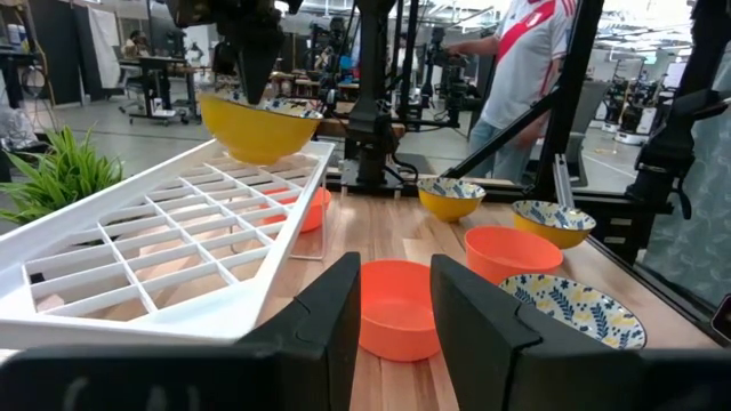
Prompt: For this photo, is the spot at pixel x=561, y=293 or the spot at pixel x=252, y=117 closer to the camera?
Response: The spot at pixel x=252, y=117.

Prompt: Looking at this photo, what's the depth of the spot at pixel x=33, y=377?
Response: ~34 millimetres.

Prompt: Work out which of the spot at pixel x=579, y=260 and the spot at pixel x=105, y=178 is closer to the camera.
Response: The spot at pixel x=105, y=178.

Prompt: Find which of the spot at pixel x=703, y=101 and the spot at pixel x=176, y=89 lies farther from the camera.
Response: The spot at pixel x=176, y=89.

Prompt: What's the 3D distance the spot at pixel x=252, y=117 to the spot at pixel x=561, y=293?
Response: ~348 millimetres.

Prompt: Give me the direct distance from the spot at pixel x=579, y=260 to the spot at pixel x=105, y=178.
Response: ~610 millimetres.

